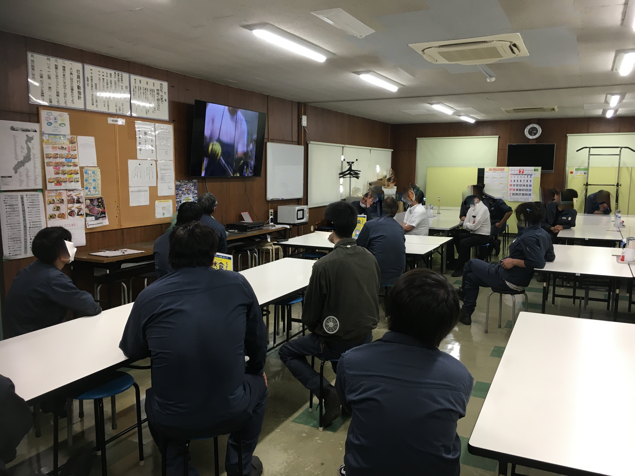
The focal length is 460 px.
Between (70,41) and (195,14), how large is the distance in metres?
1.50

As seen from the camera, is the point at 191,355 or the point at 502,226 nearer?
the point at 191,355

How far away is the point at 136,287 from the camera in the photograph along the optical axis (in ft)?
17.0

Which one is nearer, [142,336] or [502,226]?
[142,336]

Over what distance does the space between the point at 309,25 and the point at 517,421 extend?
3.26m

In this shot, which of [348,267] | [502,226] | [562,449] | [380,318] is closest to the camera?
[562,449]

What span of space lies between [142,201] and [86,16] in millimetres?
2140

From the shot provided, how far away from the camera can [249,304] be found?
2053 millimetres

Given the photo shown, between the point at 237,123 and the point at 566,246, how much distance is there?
175 inches

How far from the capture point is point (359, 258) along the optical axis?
2707mm

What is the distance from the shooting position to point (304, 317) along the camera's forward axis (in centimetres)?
271

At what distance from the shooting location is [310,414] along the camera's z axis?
303 cm

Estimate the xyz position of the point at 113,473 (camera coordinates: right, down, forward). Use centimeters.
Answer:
(-106, 122, 240)

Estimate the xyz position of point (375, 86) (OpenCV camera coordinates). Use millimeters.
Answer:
(805, -2114, 6465)

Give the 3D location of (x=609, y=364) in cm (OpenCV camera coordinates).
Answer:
(132, 58, 210)

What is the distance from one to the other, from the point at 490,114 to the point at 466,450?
8.49 metres

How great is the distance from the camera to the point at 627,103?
26.0ft

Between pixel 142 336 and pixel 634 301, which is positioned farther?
pixel 634 301

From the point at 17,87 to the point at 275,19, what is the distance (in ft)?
7.50

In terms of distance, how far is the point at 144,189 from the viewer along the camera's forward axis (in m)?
5.23

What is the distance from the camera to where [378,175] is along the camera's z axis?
11.3 m

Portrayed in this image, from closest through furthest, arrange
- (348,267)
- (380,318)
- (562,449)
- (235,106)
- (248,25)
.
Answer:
(562,449) < (348,267) < (248,25) < (380,318) < (235,106)

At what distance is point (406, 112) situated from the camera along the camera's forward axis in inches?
372
